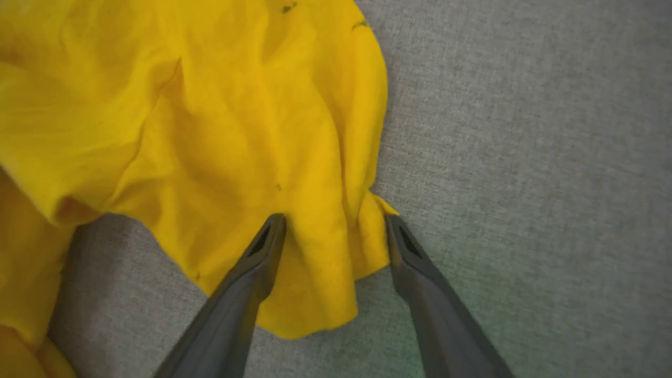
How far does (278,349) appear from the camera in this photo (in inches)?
3.95

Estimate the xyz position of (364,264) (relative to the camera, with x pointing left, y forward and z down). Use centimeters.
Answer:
(-1.1, 9.7, 2.9)

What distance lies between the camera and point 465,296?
95 mm

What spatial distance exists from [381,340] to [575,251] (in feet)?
0.262

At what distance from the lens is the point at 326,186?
9.1 centimetres

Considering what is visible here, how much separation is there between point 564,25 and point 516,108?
0.169 feet

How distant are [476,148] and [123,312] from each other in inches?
6.43

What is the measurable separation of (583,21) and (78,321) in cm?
26.8

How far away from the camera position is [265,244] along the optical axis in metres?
0.086

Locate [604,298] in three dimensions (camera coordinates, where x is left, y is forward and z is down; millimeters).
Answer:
(-100, 90, 41)

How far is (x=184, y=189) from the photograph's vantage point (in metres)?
0.095

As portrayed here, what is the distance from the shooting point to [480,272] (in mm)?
95

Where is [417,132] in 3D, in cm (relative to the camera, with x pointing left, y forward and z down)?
(-3.4, 10.4, -2.2)

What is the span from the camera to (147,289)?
0.108 meters

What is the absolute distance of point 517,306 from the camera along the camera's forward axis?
0.093 metres

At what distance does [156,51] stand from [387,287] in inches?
5.36

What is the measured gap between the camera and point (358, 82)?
0.098m

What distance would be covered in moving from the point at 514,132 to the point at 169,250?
0.139 metres
